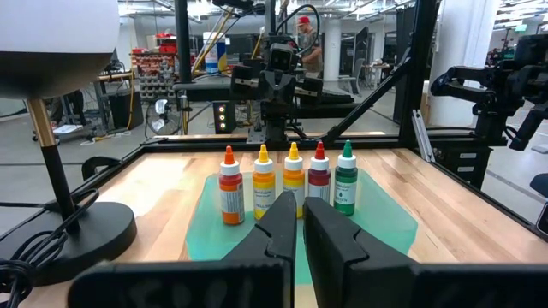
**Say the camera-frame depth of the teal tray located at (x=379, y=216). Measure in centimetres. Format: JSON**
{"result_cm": 40.2}

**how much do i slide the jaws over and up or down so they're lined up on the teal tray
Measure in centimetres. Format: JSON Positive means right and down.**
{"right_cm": 13.9, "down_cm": 16.4}

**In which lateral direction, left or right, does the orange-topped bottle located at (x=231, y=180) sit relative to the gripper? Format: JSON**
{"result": "left"}

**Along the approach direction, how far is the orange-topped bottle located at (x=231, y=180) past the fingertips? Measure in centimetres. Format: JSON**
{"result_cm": 28.8}

